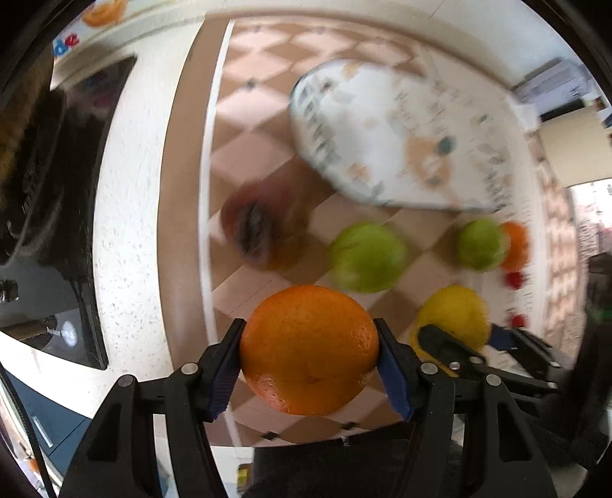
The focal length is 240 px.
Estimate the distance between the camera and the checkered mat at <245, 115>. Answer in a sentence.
The scene depth at the checkered mat at <245, 115> is 19.6 centimetres.
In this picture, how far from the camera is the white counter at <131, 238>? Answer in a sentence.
From the viewpoint of this photo, the white counter at <131, 238> is 18.0 centimetres away.
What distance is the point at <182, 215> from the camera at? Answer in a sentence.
The estimated depth of the point at <182, 215> from the camera is 18.9 centimetres.
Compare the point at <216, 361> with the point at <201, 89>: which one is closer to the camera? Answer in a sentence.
Of the two, the point at <216, 361> and the point at <201, 89>, the one nearest the camera is the point at <216, 361>.
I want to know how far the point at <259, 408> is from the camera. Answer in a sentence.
In this image, the depth of the point at <259, 408> is roughly 19.9 centimetres.
